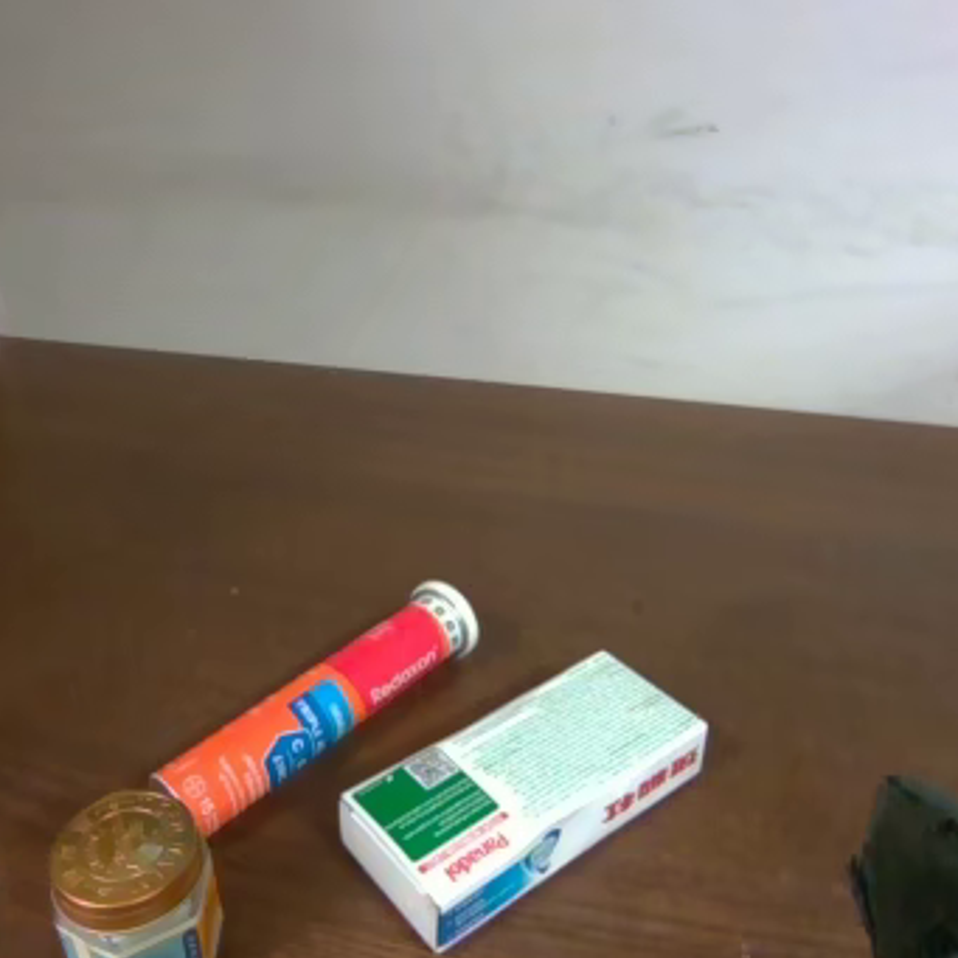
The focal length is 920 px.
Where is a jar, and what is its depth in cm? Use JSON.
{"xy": [136, 900], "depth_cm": 22.9}
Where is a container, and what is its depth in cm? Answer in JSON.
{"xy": [467, 824], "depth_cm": 27.5}
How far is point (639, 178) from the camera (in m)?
0.555
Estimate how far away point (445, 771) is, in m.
0.293
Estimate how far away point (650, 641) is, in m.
0.393
